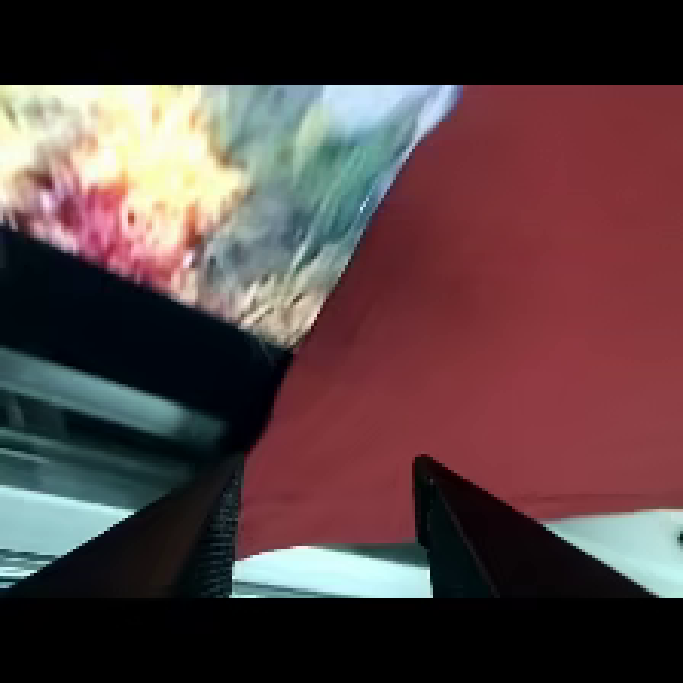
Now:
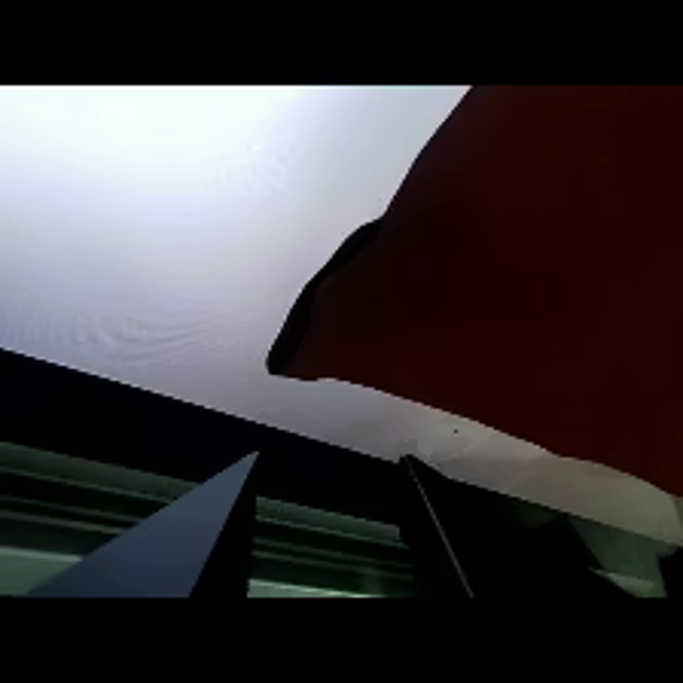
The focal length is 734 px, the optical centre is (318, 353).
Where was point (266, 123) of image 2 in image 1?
out of view
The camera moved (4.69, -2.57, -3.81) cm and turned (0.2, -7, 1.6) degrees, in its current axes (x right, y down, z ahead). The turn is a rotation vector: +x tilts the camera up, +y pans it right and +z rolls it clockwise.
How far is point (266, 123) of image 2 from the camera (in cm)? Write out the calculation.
In image 1: out of view, so can't triangulate
Estimated depth ≈ 21.2 cm
